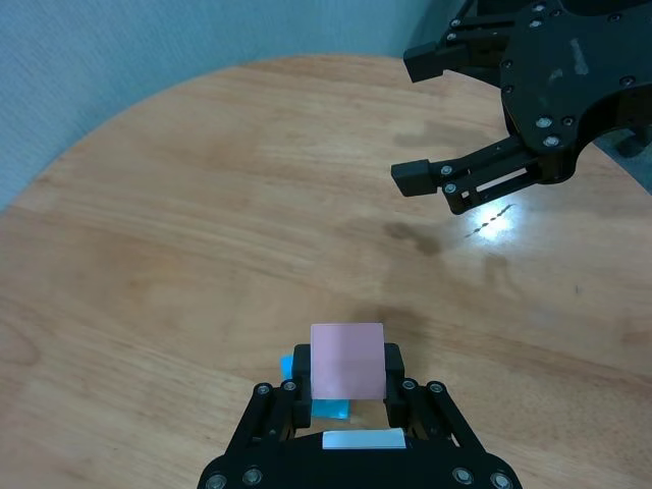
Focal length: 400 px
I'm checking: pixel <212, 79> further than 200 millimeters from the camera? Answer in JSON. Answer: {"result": true}
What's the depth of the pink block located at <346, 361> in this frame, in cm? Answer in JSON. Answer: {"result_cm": 16.2}
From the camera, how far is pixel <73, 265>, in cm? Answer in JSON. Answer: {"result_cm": 32.5}
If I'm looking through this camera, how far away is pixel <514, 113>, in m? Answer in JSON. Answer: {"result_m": 0.170}
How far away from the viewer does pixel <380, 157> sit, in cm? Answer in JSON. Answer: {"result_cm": 33.4}
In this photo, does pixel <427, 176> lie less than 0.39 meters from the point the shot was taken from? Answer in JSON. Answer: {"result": true}
